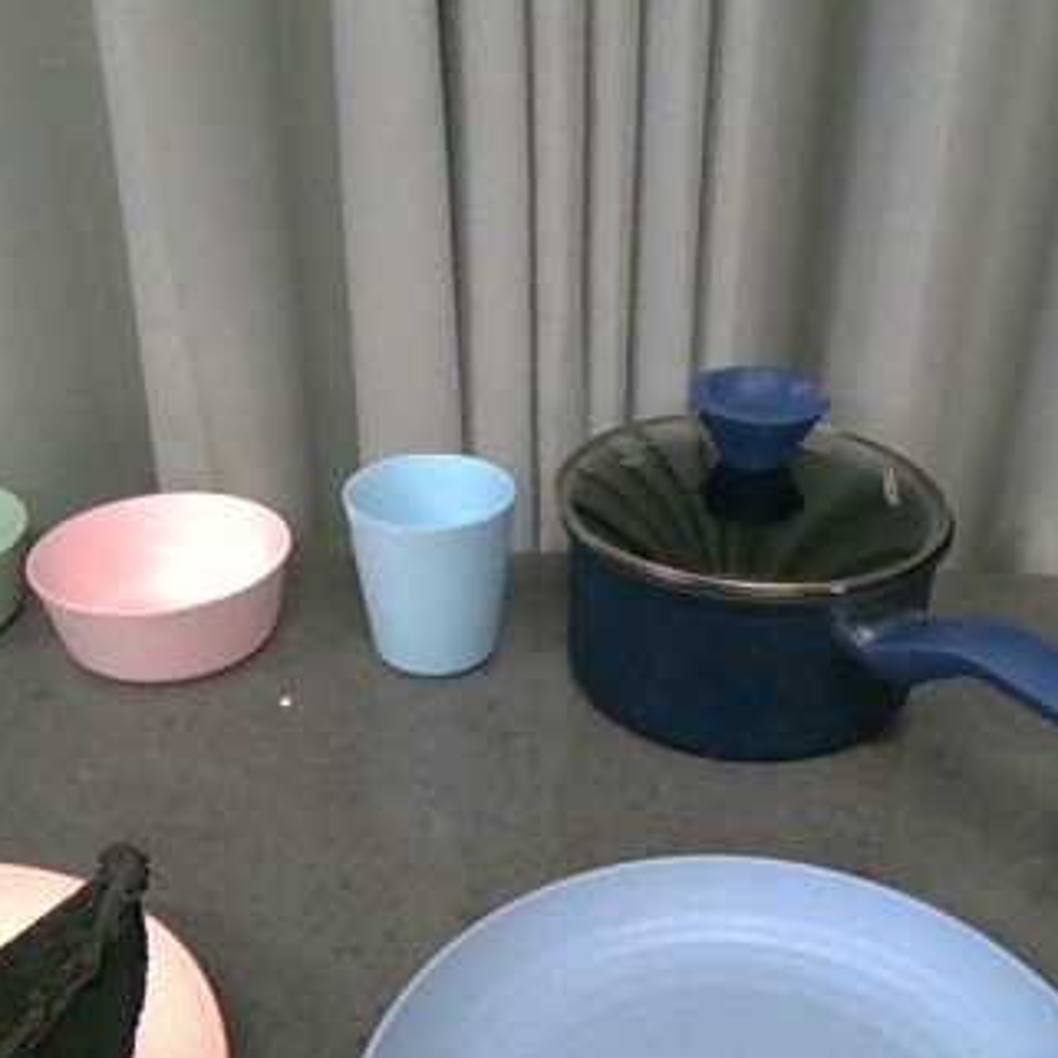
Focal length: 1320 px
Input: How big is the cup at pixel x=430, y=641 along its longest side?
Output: A ruler laid along the cup at pixel x=430, y=641 would read about 10.7 cm.
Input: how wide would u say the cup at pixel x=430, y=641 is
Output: From the image, the width of the cup at pixel x=430, y=641 is estimated at 6.6 cm.
